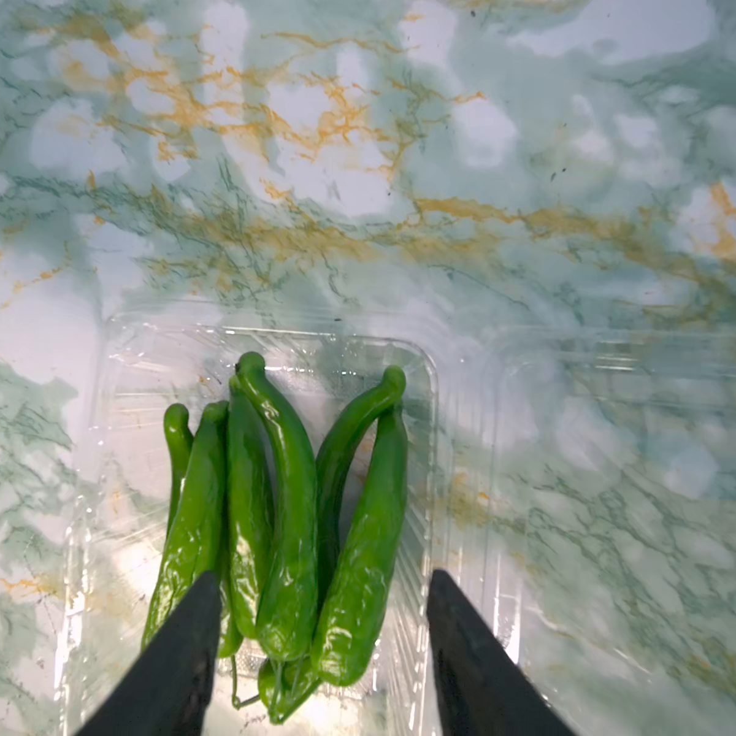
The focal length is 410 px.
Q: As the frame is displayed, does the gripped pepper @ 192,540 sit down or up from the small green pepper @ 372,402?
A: Down.
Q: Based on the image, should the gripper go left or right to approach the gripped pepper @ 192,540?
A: Left.
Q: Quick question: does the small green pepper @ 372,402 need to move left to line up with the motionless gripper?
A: Yes.
